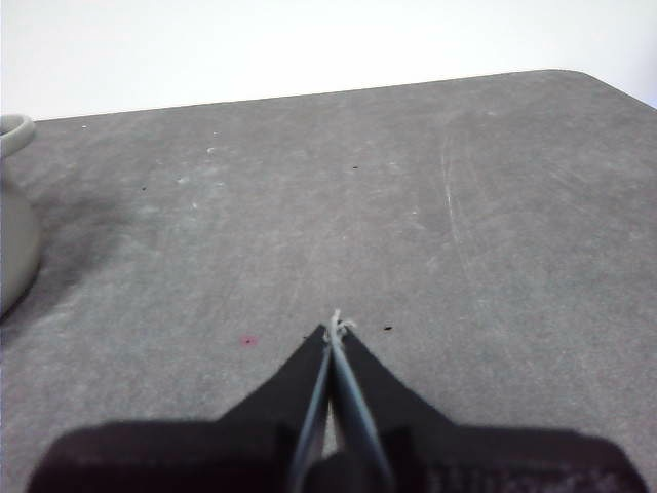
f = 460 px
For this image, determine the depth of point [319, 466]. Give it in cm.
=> Approximately 8.9 cm
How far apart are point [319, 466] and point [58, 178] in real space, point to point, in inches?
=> Approximately 21.5 in
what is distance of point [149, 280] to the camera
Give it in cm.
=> Approximately 35.1 cm
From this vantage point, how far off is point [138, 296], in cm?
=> Approximately 33.6 cm
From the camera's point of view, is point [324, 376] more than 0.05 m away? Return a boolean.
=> True
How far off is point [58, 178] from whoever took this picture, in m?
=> Approximately 0.522 m
